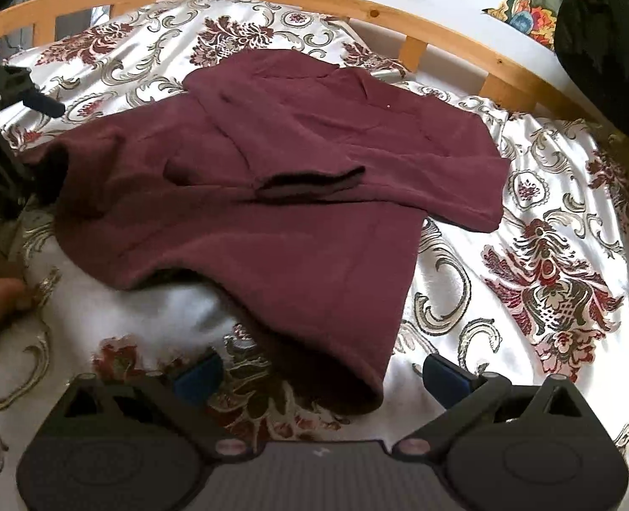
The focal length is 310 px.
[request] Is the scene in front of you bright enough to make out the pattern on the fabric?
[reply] Yes, the light is bright enough to show the pattern clearly.
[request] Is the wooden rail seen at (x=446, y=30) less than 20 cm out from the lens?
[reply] no
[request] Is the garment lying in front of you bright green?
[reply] No, it's dark maroon.
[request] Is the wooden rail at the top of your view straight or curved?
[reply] It's curved.
